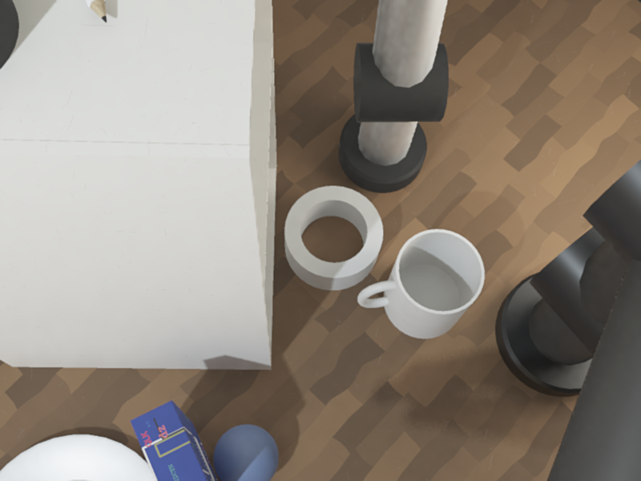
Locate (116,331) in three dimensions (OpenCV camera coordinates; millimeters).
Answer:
(-183, 82, 686)

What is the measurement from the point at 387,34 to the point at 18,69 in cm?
41.0

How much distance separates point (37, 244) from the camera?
474mm

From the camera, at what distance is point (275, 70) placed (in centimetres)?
98.7

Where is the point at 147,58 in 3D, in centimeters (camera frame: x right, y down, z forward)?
(-8.5, -9.0, 37.8)

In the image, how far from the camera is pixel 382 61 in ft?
2.429

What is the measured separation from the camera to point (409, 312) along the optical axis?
2.628ft

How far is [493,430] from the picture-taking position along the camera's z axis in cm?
83.9

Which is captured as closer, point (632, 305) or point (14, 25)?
point (14, 25)

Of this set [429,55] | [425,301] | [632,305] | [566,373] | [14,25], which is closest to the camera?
[14,25]

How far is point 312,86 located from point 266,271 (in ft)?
0.847

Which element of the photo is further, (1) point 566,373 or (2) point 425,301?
(2) point 425,301

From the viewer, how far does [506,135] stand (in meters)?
0.968

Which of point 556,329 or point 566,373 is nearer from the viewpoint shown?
point 556,329

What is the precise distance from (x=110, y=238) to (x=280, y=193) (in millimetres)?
474

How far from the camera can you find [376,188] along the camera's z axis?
918 millimetres

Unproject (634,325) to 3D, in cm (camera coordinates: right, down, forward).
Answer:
(18.3, 4.9, 44.7)

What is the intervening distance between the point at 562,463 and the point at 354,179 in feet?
1.699

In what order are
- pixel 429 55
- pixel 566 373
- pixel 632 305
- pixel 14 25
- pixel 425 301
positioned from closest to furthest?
1. pixel 14 25
2. pixel 632 305
3. pixel 429 55
4. pixel 566 373
5. pixel 425 301

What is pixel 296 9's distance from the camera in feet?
3.353

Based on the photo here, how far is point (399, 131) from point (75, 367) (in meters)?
0.440

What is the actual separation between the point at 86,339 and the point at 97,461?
0.533 ft

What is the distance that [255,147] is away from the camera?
65.2 cm
